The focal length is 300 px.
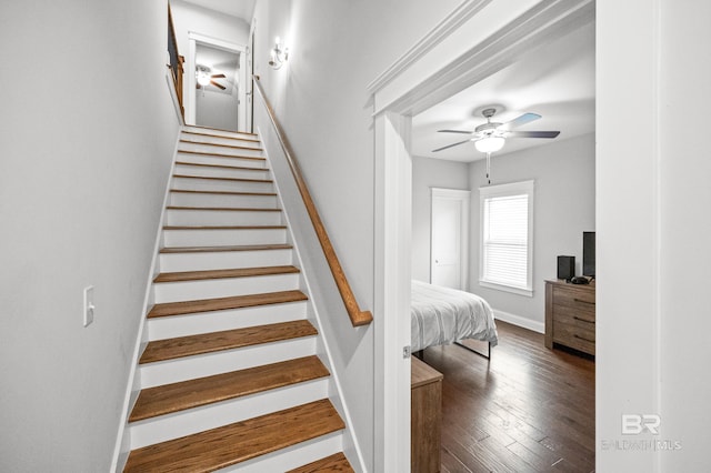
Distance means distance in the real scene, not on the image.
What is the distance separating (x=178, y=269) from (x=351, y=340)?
4.98 ft

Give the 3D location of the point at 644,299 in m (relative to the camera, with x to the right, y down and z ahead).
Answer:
(0.52, 0.11, 0.53)

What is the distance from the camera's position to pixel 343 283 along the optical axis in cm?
152

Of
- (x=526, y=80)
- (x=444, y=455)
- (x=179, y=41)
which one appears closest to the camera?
(x=444, y=455)

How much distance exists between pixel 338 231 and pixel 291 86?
175 cm

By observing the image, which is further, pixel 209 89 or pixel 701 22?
pixel 209 89

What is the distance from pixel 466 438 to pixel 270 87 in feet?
13.4

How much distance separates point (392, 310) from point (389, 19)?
1211 millimetres

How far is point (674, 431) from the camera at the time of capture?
502mm

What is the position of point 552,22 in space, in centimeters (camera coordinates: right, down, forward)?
(46, -49, 69)

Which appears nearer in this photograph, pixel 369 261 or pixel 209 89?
pixel 369 261

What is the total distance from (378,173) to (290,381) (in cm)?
127

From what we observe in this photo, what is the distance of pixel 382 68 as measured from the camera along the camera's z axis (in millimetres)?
1276

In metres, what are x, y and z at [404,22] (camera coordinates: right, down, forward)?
(0.19, -0.80, 1.12)

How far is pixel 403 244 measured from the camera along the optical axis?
1.29 m

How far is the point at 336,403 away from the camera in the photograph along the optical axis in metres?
1.74

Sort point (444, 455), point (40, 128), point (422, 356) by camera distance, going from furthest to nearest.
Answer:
point (422, 356), point (444, 455), point (40, 128)

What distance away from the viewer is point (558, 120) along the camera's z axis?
3393mm

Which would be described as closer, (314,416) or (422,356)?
(314,416)

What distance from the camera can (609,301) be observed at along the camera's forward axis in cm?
58

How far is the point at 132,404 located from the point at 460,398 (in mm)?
2431

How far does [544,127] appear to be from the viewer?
3654 mm

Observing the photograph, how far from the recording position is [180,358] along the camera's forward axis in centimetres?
166
